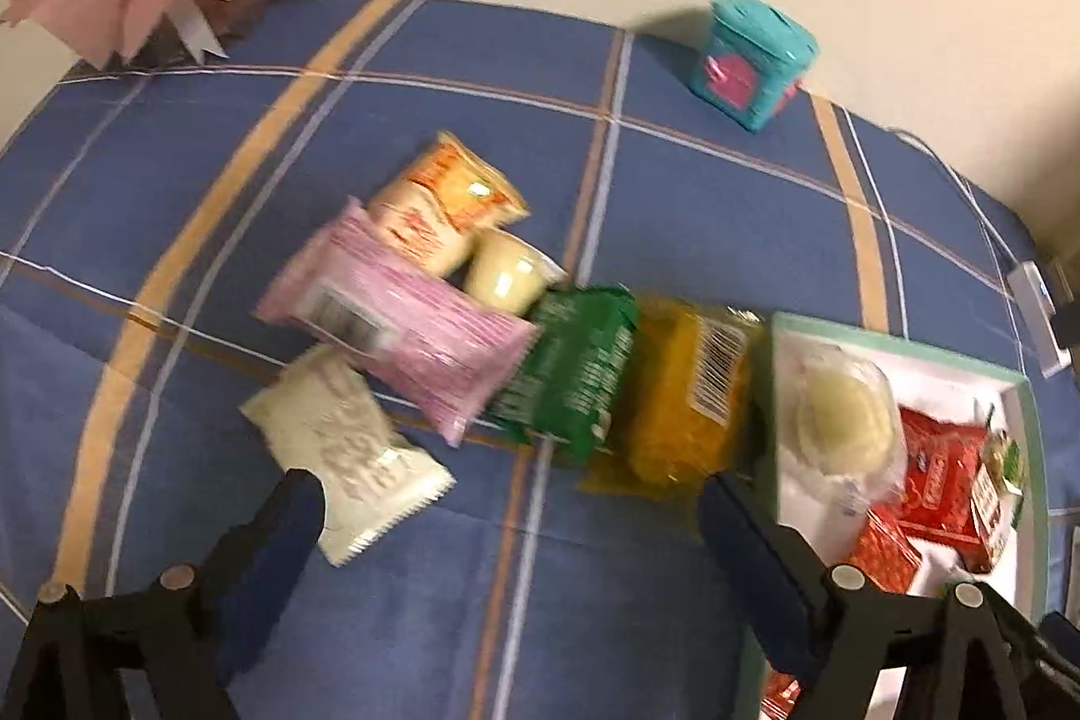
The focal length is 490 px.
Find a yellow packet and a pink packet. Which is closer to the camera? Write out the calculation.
Yellow packet: at (450, 195), depth ≈ 23.7 cm
Pink packet: at (400, 322), depth ≈ 18.8 cm
Depths: 18.8 < 23.7
Closer to the camera: pink packet
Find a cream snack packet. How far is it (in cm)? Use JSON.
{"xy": [320, 420], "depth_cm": 19.6}
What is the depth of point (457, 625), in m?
0.18
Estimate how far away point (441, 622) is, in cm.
18.0
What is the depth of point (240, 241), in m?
0.25
